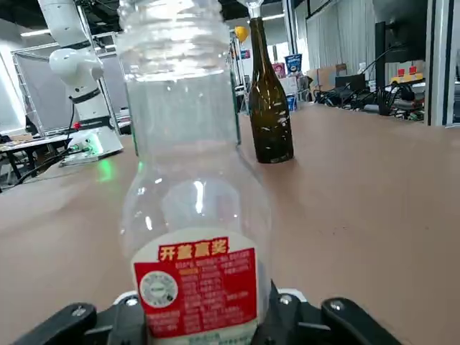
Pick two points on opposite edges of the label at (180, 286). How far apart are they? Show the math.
Real size ~ 4.1 cm
Opposite edges: (134, 286), (258, 286)
Size in the image = 258 - 134 = 124 px
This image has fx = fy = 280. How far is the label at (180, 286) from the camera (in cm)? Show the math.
Distance from the camera = focal length * real size / size in the image = 280 * 4.1 / 124 = 9.3 cm
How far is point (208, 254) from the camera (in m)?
0.09
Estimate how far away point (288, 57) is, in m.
1.38
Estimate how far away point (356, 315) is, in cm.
9.6
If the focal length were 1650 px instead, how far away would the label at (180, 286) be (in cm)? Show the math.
Distance from the camera = focal length * real size / size in the image = 1650 * 4.1 / 124 = 54.6 cm
